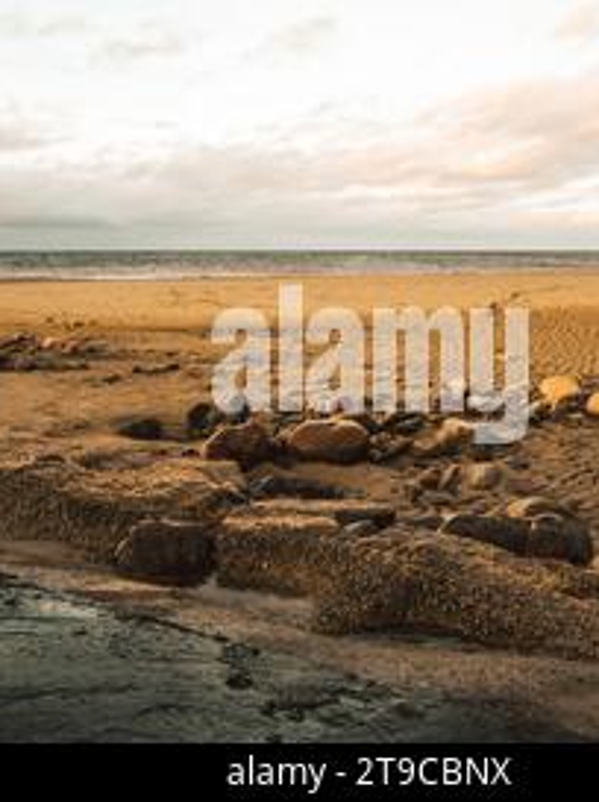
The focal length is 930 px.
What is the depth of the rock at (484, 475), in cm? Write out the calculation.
Endpoints: (461, 477), (502, 477)
True span ≈ 31.5 cm
Span in pixels = 502 − 461 = 41 px
Depth = focal length × true span / span in pixels = 930 × 31.5 / 41 = 714.5 cm
